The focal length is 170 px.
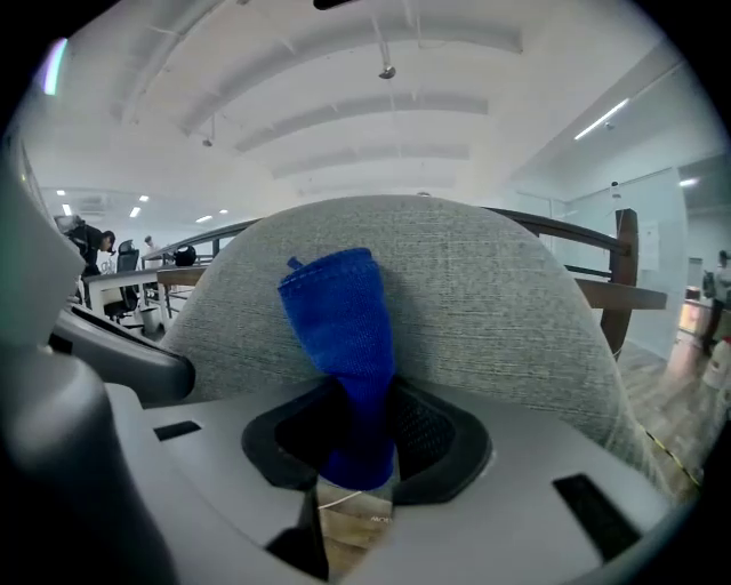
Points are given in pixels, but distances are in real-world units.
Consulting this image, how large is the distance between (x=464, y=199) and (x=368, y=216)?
5422 mm

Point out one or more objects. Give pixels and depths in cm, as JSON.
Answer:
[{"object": "blue cloth", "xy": [344, 330], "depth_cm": 9.0}]

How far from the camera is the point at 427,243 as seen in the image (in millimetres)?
97

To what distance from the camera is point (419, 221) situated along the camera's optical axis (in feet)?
0.322

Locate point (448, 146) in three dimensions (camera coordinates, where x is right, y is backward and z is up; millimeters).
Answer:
(1932, -3150, 3398)

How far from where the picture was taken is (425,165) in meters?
3.928

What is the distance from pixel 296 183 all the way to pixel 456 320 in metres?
6.232

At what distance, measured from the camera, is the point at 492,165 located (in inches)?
90.67

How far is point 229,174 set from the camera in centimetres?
355.2

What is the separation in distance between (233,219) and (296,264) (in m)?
7.705

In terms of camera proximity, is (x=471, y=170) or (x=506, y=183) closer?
(x=506, y=183)

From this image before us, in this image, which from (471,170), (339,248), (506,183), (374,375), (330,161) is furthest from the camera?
(330,161)

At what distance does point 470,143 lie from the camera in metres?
2.875

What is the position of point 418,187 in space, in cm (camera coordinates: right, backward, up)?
(169.9, -501.4, 334.7)

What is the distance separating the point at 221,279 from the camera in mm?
115

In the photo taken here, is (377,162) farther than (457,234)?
Yes

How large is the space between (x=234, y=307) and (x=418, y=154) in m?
5.084

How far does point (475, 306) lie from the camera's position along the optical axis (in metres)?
0.084
